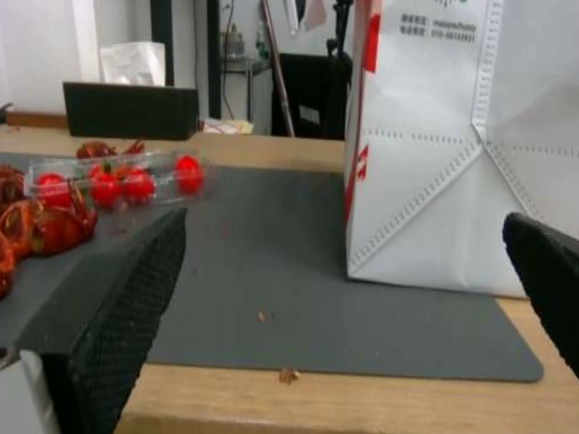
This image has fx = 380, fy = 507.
Prompt: Checking: how far is the spot at (459, 161) from my camera right now (millimetres)? Roughly is fine.
Response: ~284mm

Prompt: What's nearer the camera in this picture, the spot at (554, 101) or the spot at (290, 373)?
Response: The spot at (290, 373)

Prompt: What distance separates the spot at (159, 32) from the camera (millimetres)? Roughly is fine.
Response: ~920mm

Prompt: Need to know if the spot at (425, 413) is further from the camera than the spot at (477, 89). Answer yes or no.
Response: No

Prompt: The spot at (290, 373) to the spot at (31, 351), how far (millimetres)? Roughly is fine.
Response: ~176mm

Prompt: How far is the spot at (31, 351) from me, looking through this camera (millimetres)? Roughly is fine.
Response: ~67mm

